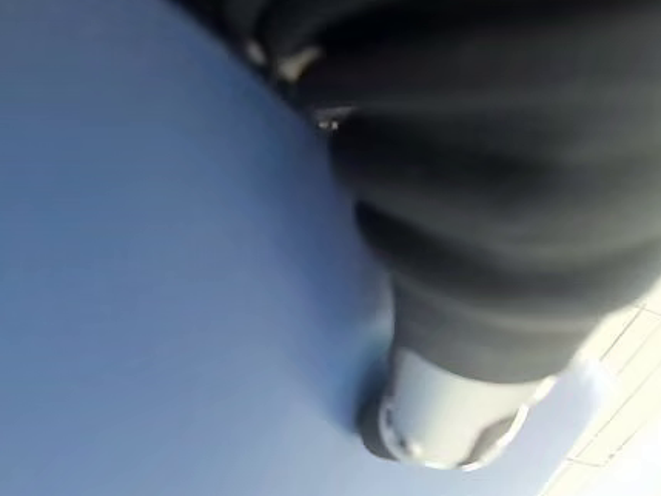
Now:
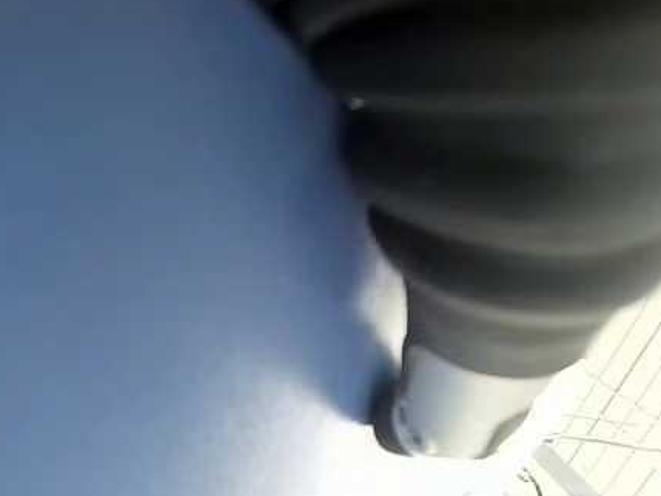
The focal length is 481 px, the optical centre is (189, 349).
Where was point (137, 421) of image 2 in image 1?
[18, 247]
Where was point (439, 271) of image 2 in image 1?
on the gripper
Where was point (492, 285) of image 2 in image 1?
on the gripper
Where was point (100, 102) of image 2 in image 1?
out of view
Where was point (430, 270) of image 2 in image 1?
on the gripper
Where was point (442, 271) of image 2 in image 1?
on the gripper
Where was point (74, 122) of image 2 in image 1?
out of view
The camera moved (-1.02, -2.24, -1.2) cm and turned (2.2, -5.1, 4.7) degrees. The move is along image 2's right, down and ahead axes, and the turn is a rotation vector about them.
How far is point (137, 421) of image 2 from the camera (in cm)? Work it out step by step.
In image 1: (18, 247)
Lens distortion: small
Corrected for the turn = (18, 247) rotated by (-2.2, 5.1, -4.7) degrees = (59, 281)
Disparity in y = 281 - 421 = -140 px
Pixels from centre = 281 - 349 = -68 px
Depth = (focal length * move down - pixels from centre * move ahead) / disparity = (481 * (-2.24) - (-68) * (-1.2)) / (-140) = (-1077.44 - 81.6) / (-140) = -1159.04 / (-140) = 8.3 cm
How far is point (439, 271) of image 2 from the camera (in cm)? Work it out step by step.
In image 1: it moves with the camera, so can't triangulate
Depth by eye: about 6.6 cm
